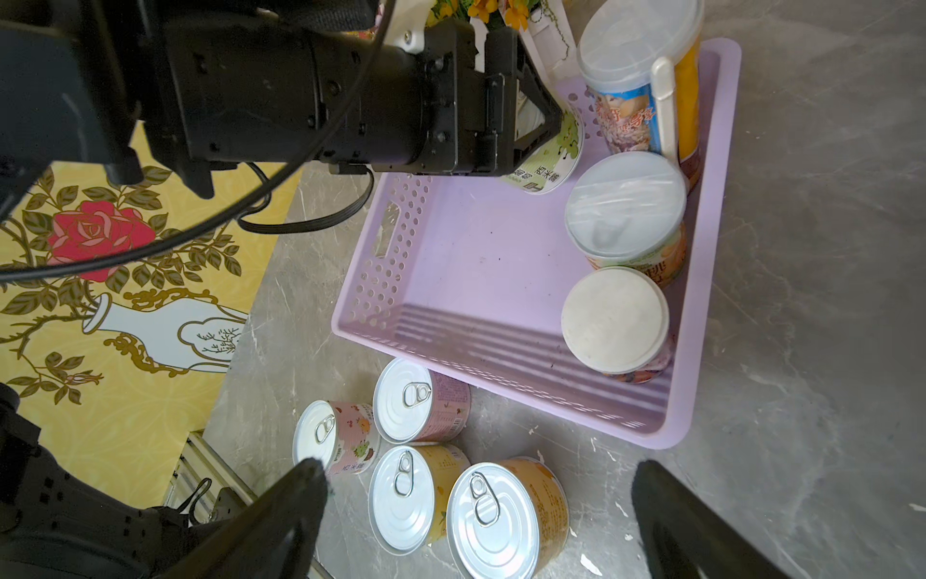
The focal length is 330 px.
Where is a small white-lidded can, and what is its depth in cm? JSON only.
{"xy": [422, 403], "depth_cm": 29.5}
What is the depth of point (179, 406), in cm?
62.1
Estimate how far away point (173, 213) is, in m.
0.60
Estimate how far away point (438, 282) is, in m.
0.41
